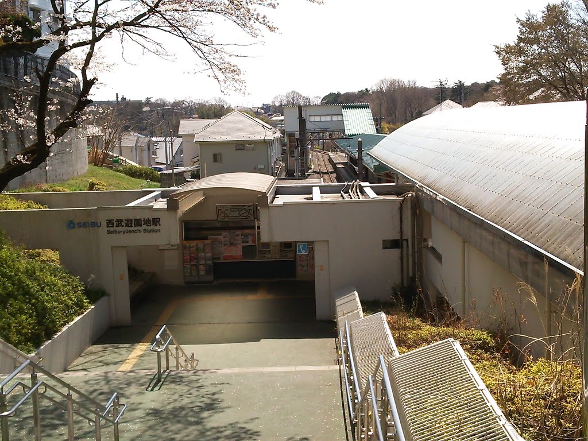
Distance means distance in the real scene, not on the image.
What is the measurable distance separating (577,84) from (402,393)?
29225 mm

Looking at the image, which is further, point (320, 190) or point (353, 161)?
point (353, 161)

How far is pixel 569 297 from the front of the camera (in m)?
5.60

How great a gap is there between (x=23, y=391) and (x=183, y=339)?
30.1 ft

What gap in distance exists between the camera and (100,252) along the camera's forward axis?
55.5ft

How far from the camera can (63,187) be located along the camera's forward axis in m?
27.5

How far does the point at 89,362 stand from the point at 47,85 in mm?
6021

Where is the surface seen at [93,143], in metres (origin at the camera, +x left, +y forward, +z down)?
(15.93, 48.84, -6.15)

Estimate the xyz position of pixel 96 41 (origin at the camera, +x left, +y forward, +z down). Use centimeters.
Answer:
(368, 1140, -333)

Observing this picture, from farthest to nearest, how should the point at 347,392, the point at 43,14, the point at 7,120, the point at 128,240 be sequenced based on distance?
the point at 43,14, the point at 7,120, the point at 128,240, the point at 347,392

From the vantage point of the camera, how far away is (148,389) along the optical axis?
952 cm

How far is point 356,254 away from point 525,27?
66.9 feet

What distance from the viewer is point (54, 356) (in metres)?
12.4

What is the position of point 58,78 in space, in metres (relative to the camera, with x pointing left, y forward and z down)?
(10.98, 28.64, -6.61)

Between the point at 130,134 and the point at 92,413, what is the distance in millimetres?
70519

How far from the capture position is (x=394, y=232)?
1673 cm

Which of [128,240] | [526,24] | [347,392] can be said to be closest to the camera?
[347,392]

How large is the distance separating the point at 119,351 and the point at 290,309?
17.0ft

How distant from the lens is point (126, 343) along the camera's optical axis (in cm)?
1516

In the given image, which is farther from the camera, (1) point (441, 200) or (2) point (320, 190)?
(2) point (320, 190)

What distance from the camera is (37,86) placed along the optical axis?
25.8m

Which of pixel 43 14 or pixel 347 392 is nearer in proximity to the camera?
pixel 347 392

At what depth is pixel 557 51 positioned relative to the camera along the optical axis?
30.3m
